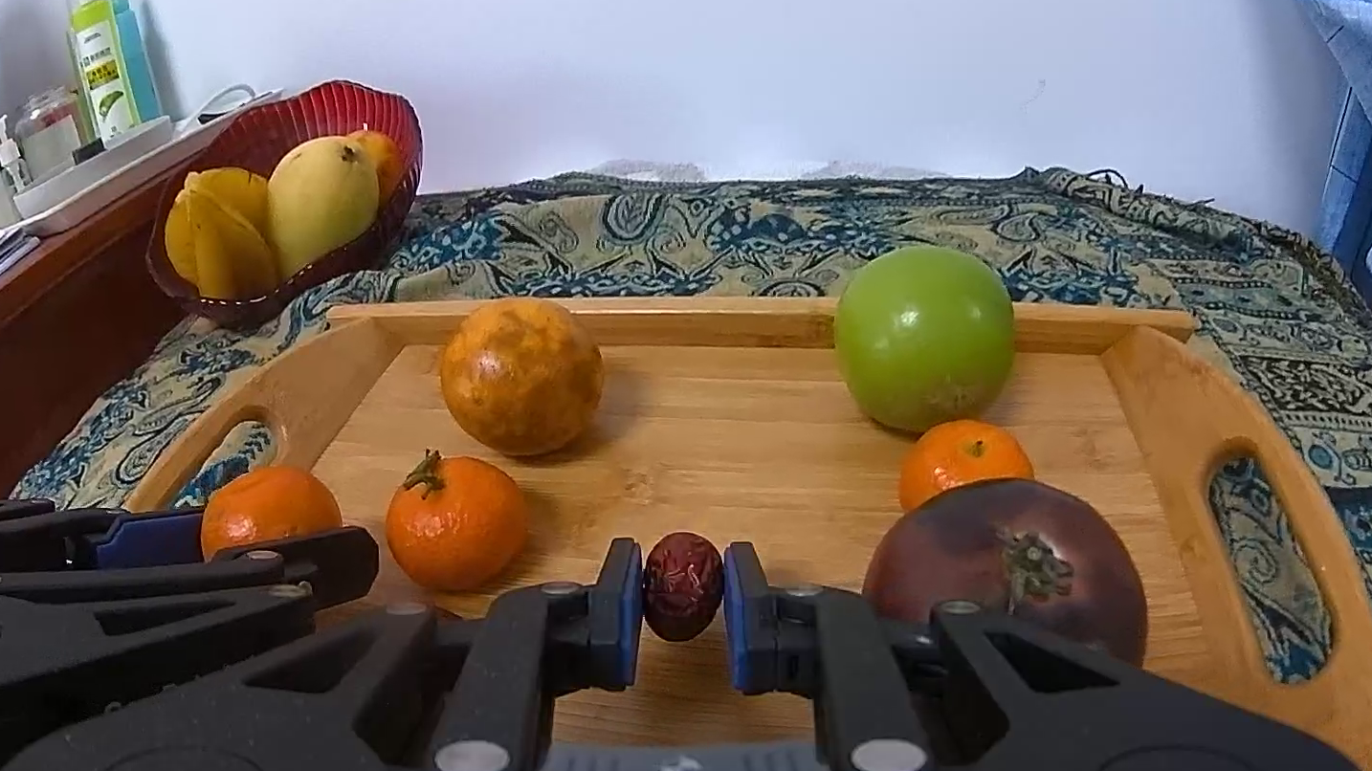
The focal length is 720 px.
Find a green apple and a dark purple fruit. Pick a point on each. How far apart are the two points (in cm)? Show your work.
Green apple: pixel (922, 319), depth ≈ 19.8 cm
Dark purple fruit: pixel (683, 569), depth ≈ 13.3 cm
Offset in the image plane ≈ 8.7 cm
Depth offset = 19.8 - 13.3 = 6.5 cm
Straight-line distance = √(offset in the image plane² + depth offset²) = √(8.7² + 6.5²) = 10.9 cm
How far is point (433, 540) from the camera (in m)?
0.179
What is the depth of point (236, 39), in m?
0.576
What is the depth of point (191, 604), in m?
0.093
